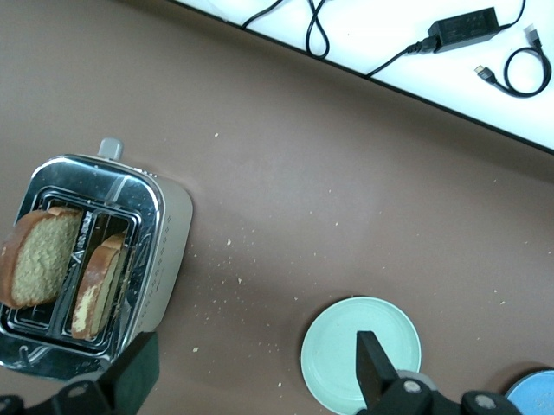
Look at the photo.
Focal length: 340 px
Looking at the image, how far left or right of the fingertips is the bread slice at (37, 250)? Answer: Left: 23.7cm.
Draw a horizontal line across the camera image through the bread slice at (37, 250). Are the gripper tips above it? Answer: No.
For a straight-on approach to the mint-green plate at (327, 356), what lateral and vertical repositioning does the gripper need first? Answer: Right: 8.9cm and down: 21.4cm.
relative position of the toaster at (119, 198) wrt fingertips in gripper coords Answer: Left: 16.4cm, up: 5.9cm and forward: 20.6cm.
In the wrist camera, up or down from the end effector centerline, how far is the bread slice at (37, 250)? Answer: Up: 0.7cm.
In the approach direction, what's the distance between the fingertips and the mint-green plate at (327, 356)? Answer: 37.6cm.
